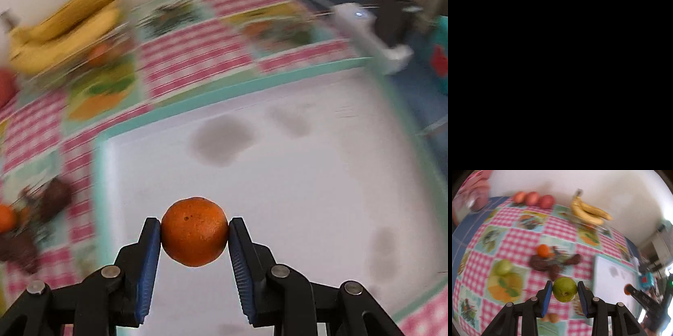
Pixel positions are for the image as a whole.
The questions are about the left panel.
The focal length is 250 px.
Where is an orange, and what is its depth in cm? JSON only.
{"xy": [194, 231], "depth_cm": 11.3}
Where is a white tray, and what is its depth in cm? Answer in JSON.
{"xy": [274, 166], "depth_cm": 20.4}
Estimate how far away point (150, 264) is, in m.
0.09
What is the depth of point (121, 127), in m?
0.23
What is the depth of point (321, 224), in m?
0.17
